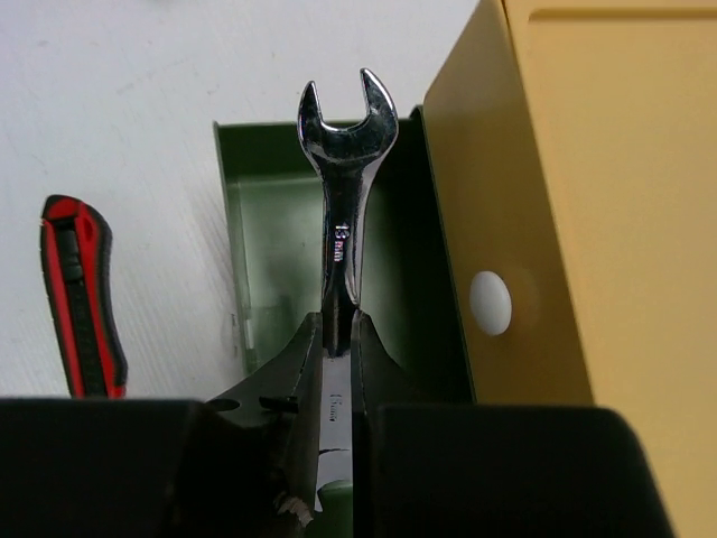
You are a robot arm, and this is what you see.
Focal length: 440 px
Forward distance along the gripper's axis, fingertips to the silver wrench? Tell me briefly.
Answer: 0.9 inches in the pointing direction.
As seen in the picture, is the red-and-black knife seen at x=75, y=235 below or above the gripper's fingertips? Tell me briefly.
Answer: The red-and-black knife seen at x=75, y=235 appears above the gripper's fingertips in the picture.
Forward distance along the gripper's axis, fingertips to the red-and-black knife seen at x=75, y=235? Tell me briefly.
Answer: 4.5 inches in the pointing direction.
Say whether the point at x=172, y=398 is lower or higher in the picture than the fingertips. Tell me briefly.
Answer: In the picture, the point at x=172, y=398 appears lower than the fingertips.
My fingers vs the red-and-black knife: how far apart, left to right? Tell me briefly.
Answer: My estimate is 7.0 inches to the left.
